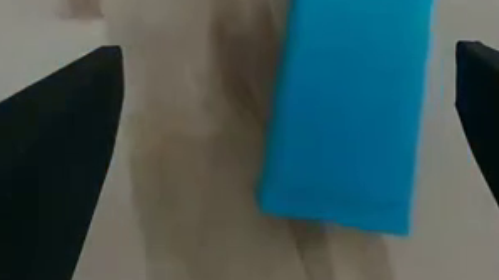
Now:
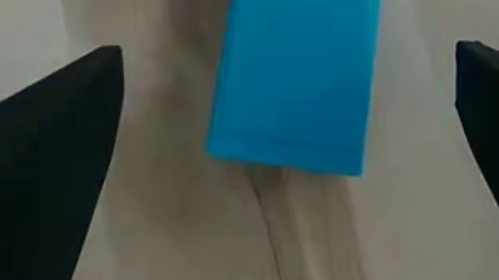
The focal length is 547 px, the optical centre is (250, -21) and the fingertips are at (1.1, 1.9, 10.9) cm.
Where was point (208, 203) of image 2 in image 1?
[251, 258]
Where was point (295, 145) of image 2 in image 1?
[344, 200]
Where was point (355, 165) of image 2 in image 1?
[402, 223]
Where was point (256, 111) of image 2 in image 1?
[309, 168]
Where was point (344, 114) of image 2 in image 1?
[393, 175]
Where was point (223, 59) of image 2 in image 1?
[277, 114]
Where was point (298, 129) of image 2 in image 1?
[349, 189]
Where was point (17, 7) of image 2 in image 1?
[65, 50]
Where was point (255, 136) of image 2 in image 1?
[305, 192]
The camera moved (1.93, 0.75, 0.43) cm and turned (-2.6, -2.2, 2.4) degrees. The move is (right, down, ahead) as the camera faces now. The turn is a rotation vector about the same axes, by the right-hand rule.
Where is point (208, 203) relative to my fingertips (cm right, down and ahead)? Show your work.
Match in image 1: (251, 258)
Lens distortion: small
Without the rotation = (251, 258) rotated by (2.6, 2.2, -2.4) degrees = (283, 227)
Disparity in x = 283 - 208 = 75 px
Pixels from centre = 283 - 250 = 33 px
Depth = (focal length * move right - pixels from centre * move ahead) / disparity = (547 * 1.93 - 33 * 0.43) / 75 = (1055.71 - 14.19) / 75 = 1041.52 / 75 = 13.9 cm
Right of the camera = (x - centre x) * depth / focal length = (208 - 250) * 13.9 / 547 = -1.1 cm
Down from the camera = (y - centre y) * depth / focal length = (203 - (-21)) * 13.9 / 547 = 5.7 cm
From the fingertips = (right, down, depth) - fingertips = (-1.1, 5.7, 13.9) - (1.1, 1.9, 10.9) = (-2.2, 3.8, 3.0) cm
Between the fingers? no
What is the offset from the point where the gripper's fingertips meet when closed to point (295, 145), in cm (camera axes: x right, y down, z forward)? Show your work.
Match in image 1: (344, 200)
Lens distortion: small
Without the rotation = (344, 200) rotated by (2.6, 2.2, -2.4) degrees = (373, 169)
Disparity in x = 373 - 295 = 78 px
Pixels from centre = 373 - 250 = 123 px
Depth = (focal length * move right - pixels from centre * move ahead) / disparity = (547 * 1.93 - 123 * 0.43) / 78 = (1055.71 - 52.89) / 78 = 1002.82 / 78 = 12.9 cm
Right of the camera = (x - centre x) * depth / focal length = (295 - 250) * 12.9 / 547 = 1.1 cm
Down from the camera = (y - centre y) * depth / focal length = (145 - (-21)) * 12.9 / 547 = 3.9 cm
From the fingertips = (right, down, depth) - fingertips = (1.1, 3.9, 12.9) - (1.1, 1.9, 10.9) = (0.0, 2.0, 2.0) cm
Between the fingers? no
